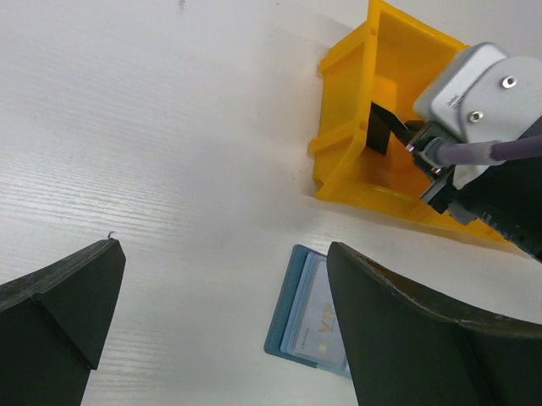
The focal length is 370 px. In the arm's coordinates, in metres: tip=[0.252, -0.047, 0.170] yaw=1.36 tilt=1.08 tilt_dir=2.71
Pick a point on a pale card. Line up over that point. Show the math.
Pale card: at (316, 330)
Where the gripper would land: (157, 255)
Offset right in the image ≈ 0.144 m
Offset up in the image ≈ -0.066 m
Image right, in the arm's axes = (cos(yaw), sin(yaw)) = (cos(1.36), sin(1.36)) = (0.209, 0.978)
Image up, in the arm's axes = (-sin(yaw), cos(yaw)) = (-0.978, 0.209)
Move = offset right * image right + offset up * image up = 0.144 * (0.209, 0.978) + (-0.066) * (-0.978, 0.209) = (0.095, 0.127) m
Goal = tip + move = (0.252, -0.047) + (0.095, 0.127) = (0.347, 0.080) m
Length of the move = sqrt(0.095^2 + 0.127^2) = 0.159 m
Already lined up (within 0.02 m)? 0.159 >= 0.02, so no
